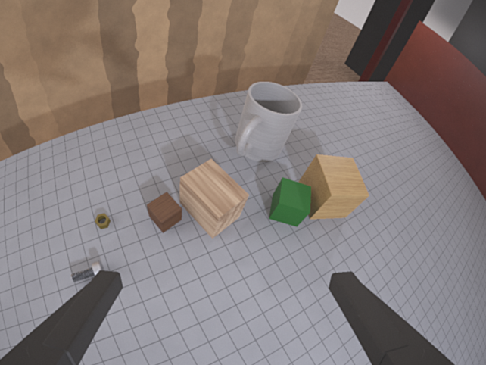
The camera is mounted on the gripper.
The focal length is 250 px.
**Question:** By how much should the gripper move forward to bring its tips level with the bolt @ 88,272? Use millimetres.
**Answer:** Roughly 132 mm

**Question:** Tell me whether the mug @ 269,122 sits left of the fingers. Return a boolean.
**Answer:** False

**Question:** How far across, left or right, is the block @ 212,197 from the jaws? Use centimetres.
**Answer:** 1.4 cm left

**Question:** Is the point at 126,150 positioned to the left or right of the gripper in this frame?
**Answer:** Left

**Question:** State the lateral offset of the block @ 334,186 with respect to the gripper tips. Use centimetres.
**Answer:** 12.9 cm right

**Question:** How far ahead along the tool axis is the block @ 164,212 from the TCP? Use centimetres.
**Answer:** Roughly 18.3 cm

